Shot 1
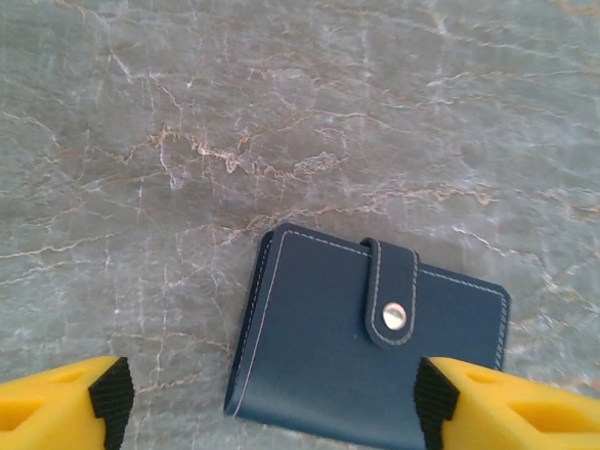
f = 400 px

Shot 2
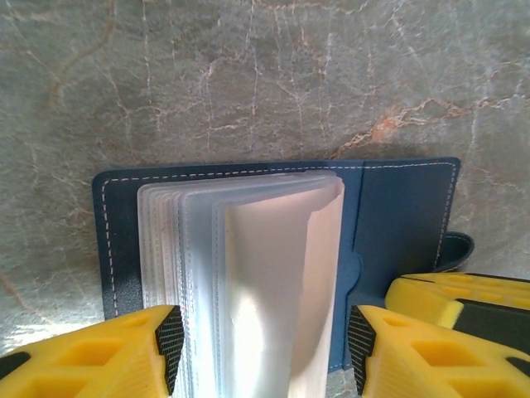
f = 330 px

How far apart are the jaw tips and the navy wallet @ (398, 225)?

About 9.1 centimetres

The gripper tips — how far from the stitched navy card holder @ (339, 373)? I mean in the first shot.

About 6.7 centimetres

